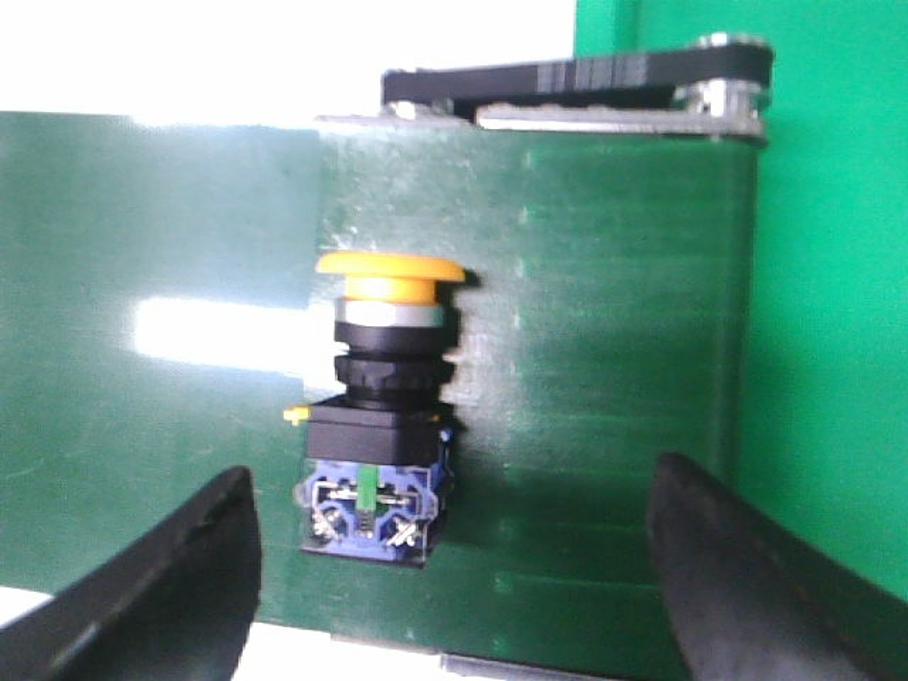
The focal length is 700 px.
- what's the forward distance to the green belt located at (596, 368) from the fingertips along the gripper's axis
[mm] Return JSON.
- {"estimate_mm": 84}
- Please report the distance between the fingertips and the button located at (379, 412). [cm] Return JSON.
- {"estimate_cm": 6.5}
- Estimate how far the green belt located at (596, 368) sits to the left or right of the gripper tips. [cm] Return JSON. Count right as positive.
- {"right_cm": 3.8}
